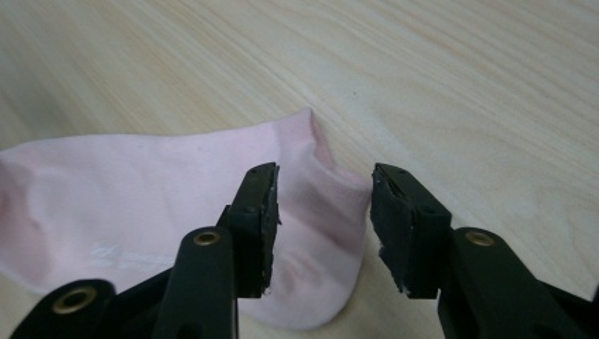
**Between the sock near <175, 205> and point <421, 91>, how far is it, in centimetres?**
13.4 centimetres

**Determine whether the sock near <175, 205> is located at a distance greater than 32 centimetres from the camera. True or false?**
False

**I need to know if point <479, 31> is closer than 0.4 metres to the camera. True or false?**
True

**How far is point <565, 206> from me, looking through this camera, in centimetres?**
12.9 centimetres

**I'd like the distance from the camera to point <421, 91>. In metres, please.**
0.154 metres

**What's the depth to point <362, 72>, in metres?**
0.161 metres

